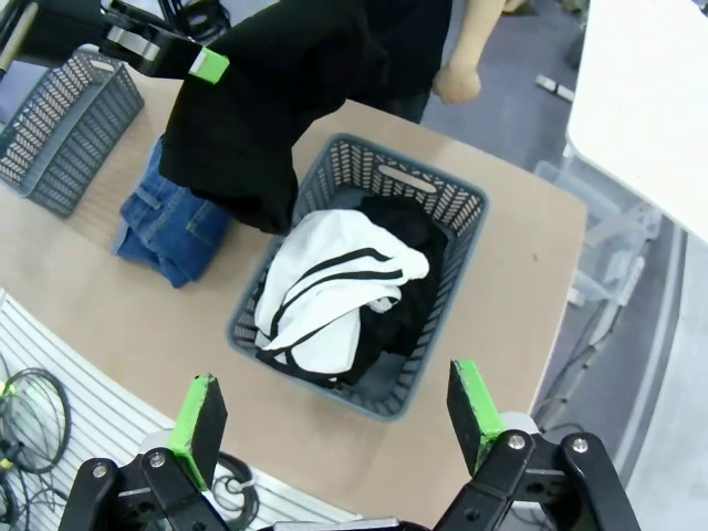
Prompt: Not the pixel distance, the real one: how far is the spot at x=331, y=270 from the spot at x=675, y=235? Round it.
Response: Around 197 centimetres.

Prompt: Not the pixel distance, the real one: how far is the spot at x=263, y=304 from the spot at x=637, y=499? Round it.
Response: Around 160 centimetres.

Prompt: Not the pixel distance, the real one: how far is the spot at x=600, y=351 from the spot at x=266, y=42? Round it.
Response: Around 164 centimetres.

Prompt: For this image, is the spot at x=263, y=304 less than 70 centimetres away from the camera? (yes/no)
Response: Yes.

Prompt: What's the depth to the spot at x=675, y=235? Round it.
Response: Around 152 centimetres.

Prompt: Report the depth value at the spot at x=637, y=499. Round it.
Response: Around 109 centimetres.

